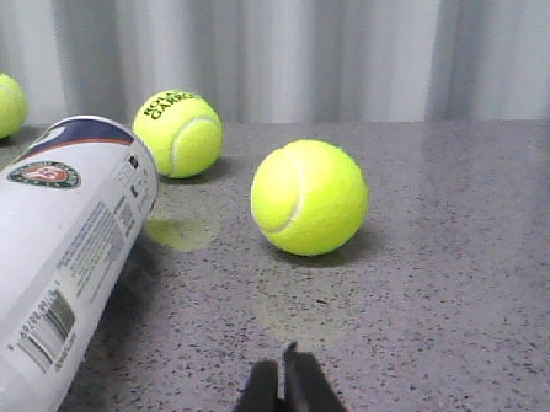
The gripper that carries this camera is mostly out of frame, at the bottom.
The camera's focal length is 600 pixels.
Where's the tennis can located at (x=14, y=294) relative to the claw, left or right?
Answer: Left
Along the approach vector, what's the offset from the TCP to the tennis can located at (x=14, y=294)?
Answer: 7.9cm
